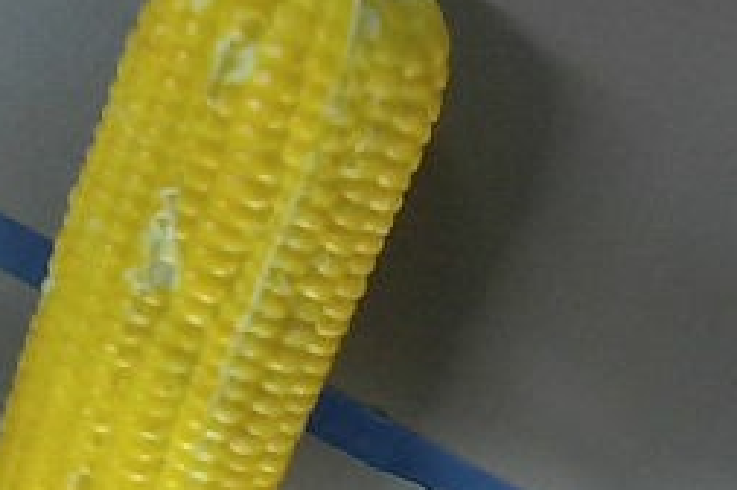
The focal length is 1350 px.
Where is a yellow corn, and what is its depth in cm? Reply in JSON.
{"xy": [278, 86], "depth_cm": 20.5}
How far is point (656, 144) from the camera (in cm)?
24.7
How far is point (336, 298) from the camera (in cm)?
22.1
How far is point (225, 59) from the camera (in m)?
0.206
